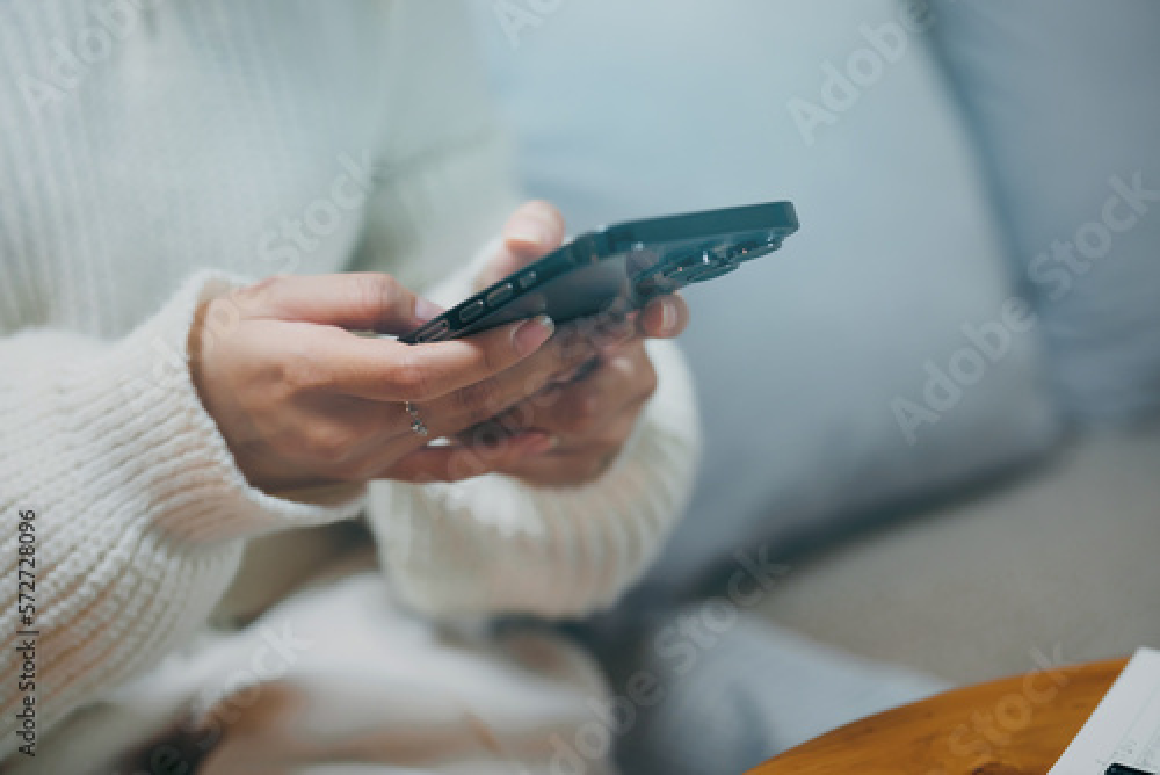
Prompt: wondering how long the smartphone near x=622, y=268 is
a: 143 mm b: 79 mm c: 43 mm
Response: a

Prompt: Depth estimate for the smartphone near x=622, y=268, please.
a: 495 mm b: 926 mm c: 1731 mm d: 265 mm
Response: a

